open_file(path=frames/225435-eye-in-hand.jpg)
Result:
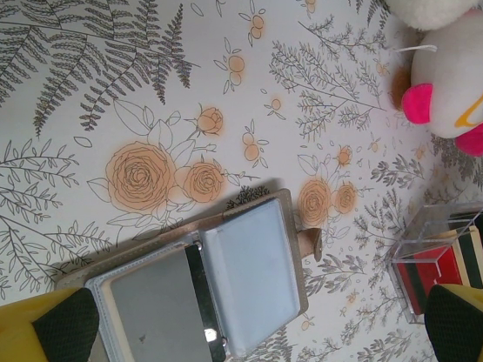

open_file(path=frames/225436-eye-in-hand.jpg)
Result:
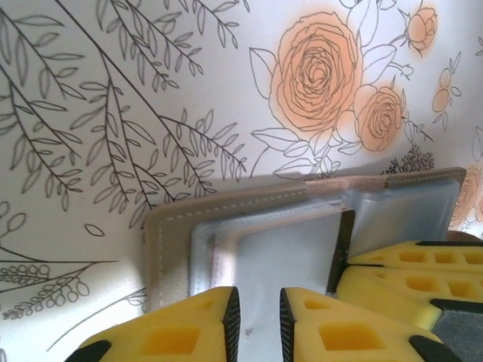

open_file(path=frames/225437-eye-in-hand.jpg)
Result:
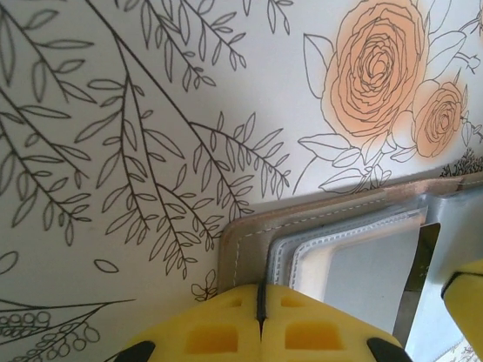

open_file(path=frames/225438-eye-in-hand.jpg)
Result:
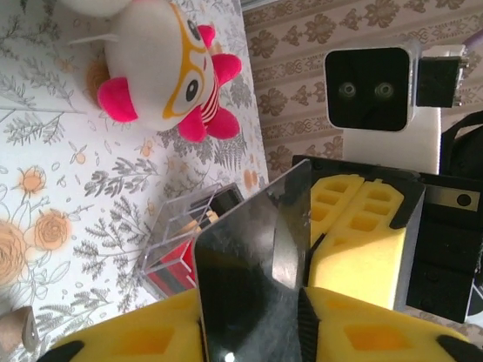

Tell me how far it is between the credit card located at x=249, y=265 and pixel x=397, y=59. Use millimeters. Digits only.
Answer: 126
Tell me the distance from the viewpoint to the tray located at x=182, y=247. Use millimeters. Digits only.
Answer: 331
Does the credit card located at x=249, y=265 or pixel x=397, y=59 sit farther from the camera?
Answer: pixel x=397, y=59
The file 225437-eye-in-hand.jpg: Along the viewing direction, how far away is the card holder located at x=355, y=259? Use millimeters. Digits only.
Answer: 102
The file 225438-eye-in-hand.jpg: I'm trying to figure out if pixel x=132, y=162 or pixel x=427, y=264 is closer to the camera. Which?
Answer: pixel x=427, y=264
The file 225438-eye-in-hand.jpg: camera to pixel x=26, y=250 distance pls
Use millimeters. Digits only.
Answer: 233
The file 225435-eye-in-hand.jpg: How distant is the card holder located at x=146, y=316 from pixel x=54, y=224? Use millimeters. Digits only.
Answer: 71
